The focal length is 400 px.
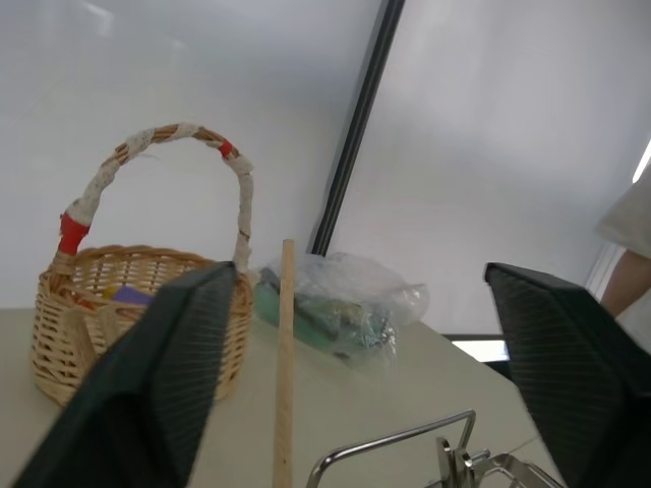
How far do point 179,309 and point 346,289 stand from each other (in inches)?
22.88

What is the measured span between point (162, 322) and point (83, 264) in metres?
0.421

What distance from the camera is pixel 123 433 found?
2.30 inches

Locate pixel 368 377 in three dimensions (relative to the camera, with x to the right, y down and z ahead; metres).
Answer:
(0.062, 0.186, 0.558)

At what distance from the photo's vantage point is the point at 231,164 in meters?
0.417

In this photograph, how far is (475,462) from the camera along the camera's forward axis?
21.1cm

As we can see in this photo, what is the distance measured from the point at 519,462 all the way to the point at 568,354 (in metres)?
0.195

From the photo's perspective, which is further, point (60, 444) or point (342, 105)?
point (342, 105)

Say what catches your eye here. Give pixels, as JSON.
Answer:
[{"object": "wicker basket", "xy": [133, 309]}]

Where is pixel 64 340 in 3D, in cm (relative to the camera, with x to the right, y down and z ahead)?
(-21.7, 8.0, 33.2)

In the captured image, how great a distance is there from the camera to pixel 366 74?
88.4 cm

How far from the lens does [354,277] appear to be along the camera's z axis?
717 millimetres

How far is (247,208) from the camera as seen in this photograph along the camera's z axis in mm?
453

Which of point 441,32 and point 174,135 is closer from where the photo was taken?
point 174,135

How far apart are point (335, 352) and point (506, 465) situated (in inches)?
13.84

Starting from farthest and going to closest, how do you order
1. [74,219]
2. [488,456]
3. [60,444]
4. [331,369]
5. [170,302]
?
1. [331,369]
2. [74,219]
3. [488,456]
4. [170,302]
5. [60,444]

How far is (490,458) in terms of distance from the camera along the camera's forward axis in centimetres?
22.1

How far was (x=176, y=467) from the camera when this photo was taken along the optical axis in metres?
0.067
